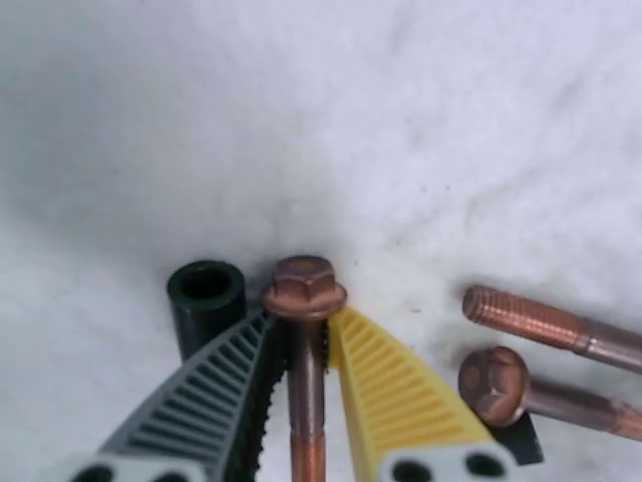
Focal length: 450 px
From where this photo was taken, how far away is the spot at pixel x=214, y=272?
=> approx. 0.114 metres
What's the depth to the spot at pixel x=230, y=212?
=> approx. 0.109 metres
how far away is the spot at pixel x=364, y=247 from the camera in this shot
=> approx. 0.113 metres
